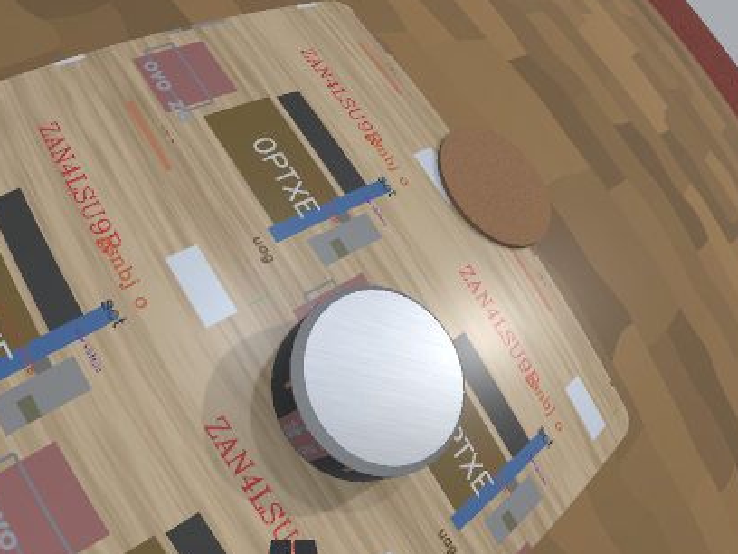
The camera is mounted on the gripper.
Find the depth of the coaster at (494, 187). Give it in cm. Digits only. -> 36.6
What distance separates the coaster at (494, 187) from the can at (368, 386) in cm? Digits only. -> 18.9
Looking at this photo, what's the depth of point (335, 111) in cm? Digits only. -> 33.6
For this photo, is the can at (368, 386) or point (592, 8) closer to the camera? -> can at (368, 386)
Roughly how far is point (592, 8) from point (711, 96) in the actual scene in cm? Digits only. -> 24.8
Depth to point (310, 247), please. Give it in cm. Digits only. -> 28.8
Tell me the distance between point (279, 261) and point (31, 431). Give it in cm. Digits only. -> 14.0
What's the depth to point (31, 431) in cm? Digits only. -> 19.4
